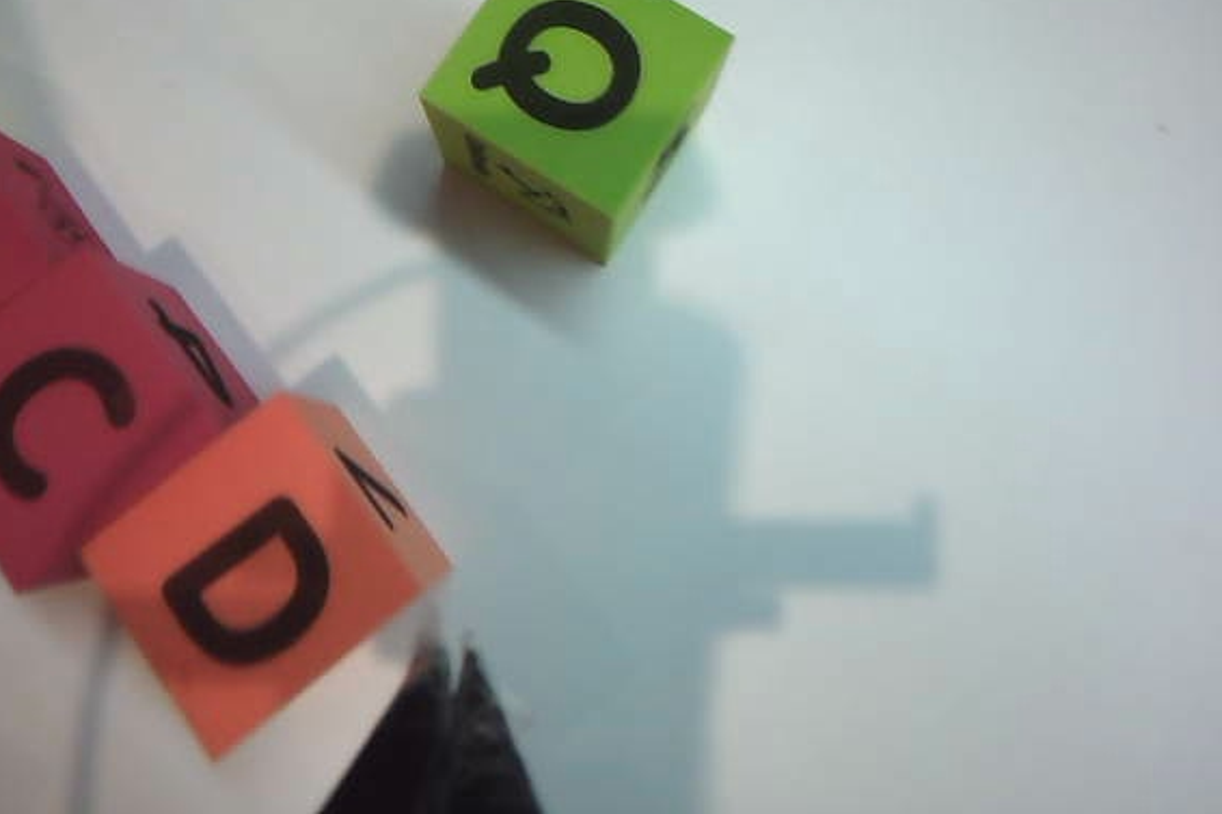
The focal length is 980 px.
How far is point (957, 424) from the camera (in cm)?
24.9
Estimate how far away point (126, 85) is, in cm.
27.1
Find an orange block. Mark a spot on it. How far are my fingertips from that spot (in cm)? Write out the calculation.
Where the fingertips would meet: at (451, 674), depth ≈ 9.6 cm
Orange block: at (279, 549), depth ≈ 19.7 cm
Ahead = object depth - fingertip depth = 19.7 - 9.6 = 10.1 cm
Right of the fingertips ≈ -4.4 cm
Down from the fingertips ≈ 1.4 cm
Total distance = √(ahead² + right² + down²) = √(10.1² + (-4.4)² + 1.4²) = 11.1 cm
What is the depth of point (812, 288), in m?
0.26
